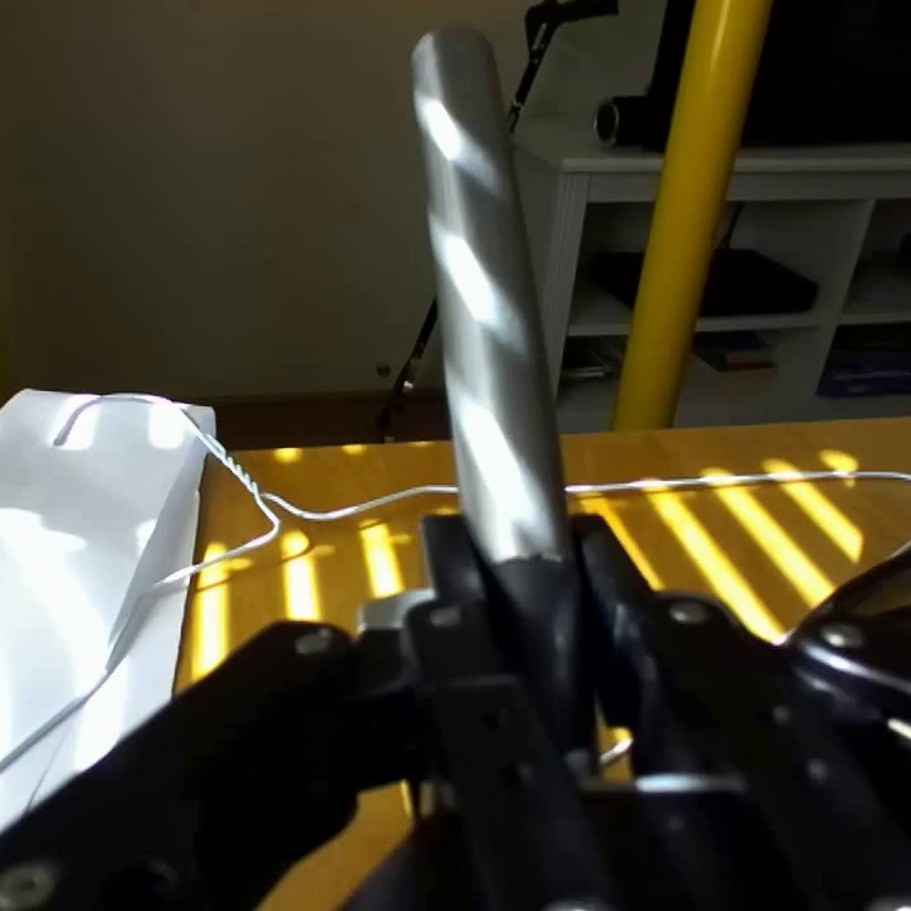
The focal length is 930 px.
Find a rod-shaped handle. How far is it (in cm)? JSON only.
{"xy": [491, 318], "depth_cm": 15.7}
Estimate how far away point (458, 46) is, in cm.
16.9
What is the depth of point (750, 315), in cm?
174.2
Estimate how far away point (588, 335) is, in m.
1.804
